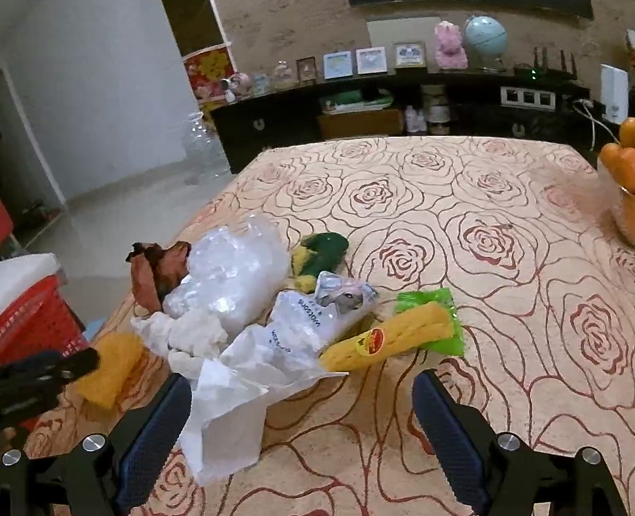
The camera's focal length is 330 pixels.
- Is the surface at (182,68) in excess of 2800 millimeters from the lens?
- No
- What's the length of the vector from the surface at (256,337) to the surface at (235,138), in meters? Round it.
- Approx. 1.45 meters
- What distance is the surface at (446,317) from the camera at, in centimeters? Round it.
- Approx. 17 centimeters
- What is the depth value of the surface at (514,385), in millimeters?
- Approx. 173 millimeters
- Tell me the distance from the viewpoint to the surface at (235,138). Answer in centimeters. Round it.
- Approx. 147 centimeters
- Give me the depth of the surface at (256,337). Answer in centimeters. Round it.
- Approx. 22 centimeters
